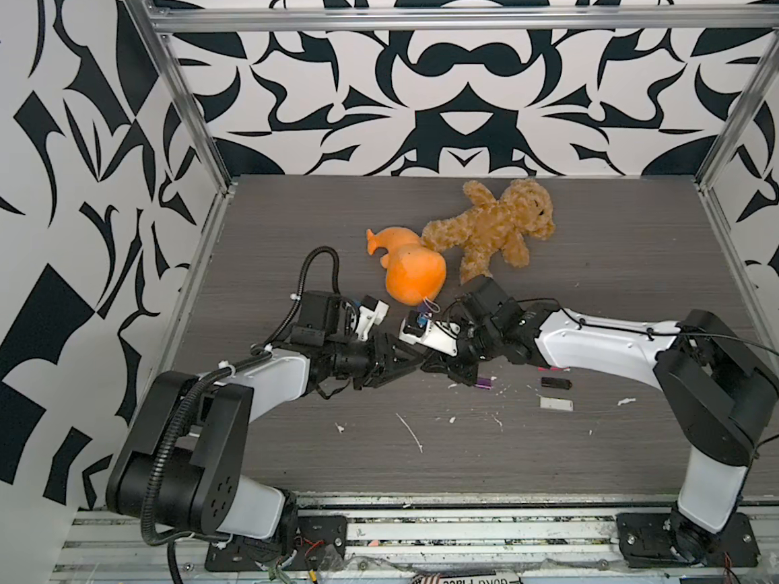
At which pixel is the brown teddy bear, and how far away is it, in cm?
(505, 221), 106.1 cm
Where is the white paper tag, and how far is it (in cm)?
(567, 405), 88.5 cm
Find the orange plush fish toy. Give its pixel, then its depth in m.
(417, 272), 0.962 m
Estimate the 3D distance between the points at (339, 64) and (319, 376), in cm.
63.8
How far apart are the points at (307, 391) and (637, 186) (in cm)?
94.2
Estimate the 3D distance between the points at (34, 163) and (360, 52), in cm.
57.0
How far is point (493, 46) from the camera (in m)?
1.01
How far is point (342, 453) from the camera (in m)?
0.85
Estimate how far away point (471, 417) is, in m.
0.88
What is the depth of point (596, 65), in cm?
104.3
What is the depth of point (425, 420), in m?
0.87
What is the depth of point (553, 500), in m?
0.81
